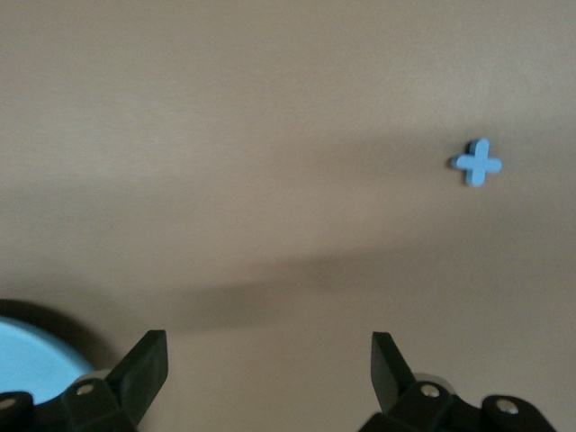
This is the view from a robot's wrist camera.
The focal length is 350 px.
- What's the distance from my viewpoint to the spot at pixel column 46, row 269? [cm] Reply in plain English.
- Somewhere near 25.0 cm.
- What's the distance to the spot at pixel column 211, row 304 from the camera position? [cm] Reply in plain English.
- Its depth is about 25.5 cm.
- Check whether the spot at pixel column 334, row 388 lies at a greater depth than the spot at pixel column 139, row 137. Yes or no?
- Yes
